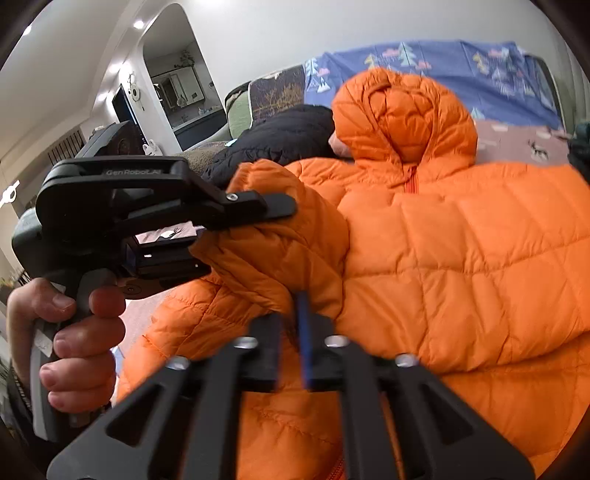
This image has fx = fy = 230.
> The spot at pixel <332, 98> or the spot at pixel <230, 125>, farther from camera?
(1) the spot at pixel <332, 98> (2) the spot at pixel <230, 125>
2
> For this image, is the camera closer to the spot at pixel <259, 225> or not, when compared with the spot at pixel <343, 108>?
(1) No (2) Yes
2
> Does the spot at pixel <165, 263> fall at a range of less than 90mm from the camera?
(1) No (2) Yes
1
> How much farther than the spot at pixel <399, 284> is the spot at pixel <469, 208> from the camera?
(1) 21mm (2) 42mm (3) 86mm (4) 175mm
2
> What is the direct line distance between the spot at pixel <165, 263> and the spot at pixel <469, 208>?
(1) 136mm (2) 273mm (3) 68mm (4) 34mm
2
> Can you estimate how far the spot at pixel <259, 225> is from the spot at pixel <343, 108>?
(1) 901mm (2) 1602mm (3) 285mm (4) 507mm
3
> Taking depth into account, what's the distance between the spot at pixel <332, 98> and the spot at pixel <230, 125>?
(1) 1710mm (2) 899mm
2
